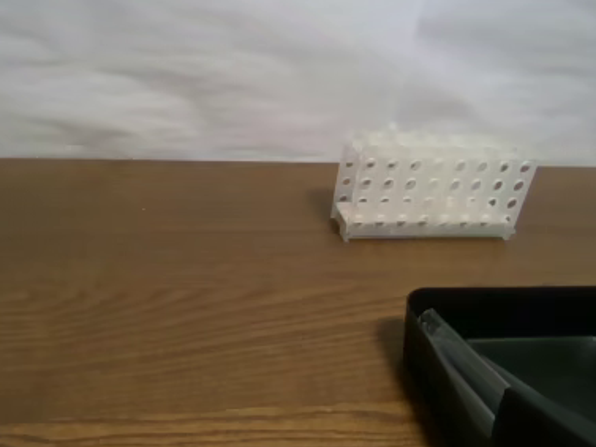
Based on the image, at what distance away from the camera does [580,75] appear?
2.238 feet

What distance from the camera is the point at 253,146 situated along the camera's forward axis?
63.7 cm

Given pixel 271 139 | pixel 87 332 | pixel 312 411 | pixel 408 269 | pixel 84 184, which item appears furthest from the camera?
pixel 271 139

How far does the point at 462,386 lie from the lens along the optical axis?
11.64 inches

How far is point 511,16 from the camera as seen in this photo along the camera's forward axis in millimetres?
624

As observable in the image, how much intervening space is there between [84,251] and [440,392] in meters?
0.302

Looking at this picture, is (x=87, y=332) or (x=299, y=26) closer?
(x=87, y=332)

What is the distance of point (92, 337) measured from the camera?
341mm

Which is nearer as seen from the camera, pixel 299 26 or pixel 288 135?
pixel 299 26

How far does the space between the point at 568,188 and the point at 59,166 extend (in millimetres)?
625

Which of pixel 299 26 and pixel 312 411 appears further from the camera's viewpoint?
pixel 299 26

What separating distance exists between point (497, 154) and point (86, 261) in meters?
0.384

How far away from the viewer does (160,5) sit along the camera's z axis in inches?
20.98

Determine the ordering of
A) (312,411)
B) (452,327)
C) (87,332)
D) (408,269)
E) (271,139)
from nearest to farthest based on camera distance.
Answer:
(312,411)
(87,332)
(452,327)
(408,269)
(271,139)

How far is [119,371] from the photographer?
31.8cm

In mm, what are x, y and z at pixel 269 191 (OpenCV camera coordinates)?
(-33, -35, 573)

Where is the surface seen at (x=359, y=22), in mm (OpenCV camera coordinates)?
(68, -226, 588)

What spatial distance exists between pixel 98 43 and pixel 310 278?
0.348 meters

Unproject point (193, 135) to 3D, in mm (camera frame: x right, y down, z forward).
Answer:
(-127, -107, 613)

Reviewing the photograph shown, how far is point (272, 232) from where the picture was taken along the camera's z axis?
49.4 cm

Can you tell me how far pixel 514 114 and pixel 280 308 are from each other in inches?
18.20

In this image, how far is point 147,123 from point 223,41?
130 mm

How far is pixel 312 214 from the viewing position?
1.771 ft
